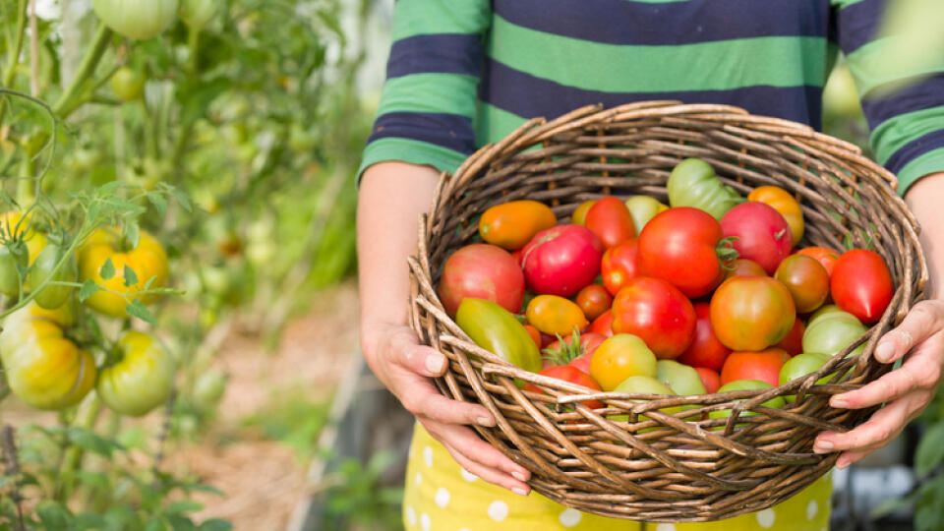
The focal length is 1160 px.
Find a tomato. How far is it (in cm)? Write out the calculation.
Location: (683, 250)
Edge pixels: (650, 219), (720, 282)
Span in pixels = √((720 − 650)² + (282 − 219)²) = 94 px
Real span ≈ 8.1 cm
Distance from the camera = focal length × real span / span in pixels = 1160 × 8.1 / 94 = 100.0 cm
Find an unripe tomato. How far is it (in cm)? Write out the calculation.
Location: (137, 376)
Edge pixels: (120, 412), (154, 339)
Span in pixels = √((154 − 120)² + (412 − 339)²) = 81 px
Real span ≈ 6.9 cm
Distance from the camera = focal length × real span / span in pixels = 1160 × 6.9 / 81 = 98.8 cm
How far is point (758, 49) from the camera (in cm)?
106.9
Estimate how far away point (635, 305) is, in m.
0.96
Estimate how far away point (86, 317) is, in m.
1.00
